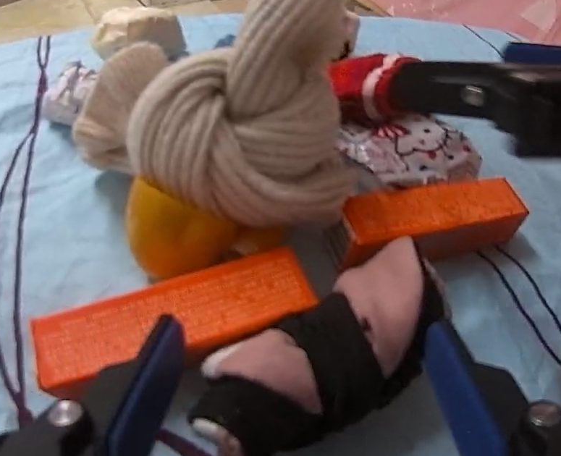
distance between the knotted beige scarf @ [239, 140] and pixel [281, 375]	76 mm
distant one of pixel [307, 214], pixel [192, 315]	Pixel [307, 214]
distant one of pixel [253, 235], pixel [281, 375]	Pixel [253, 235]
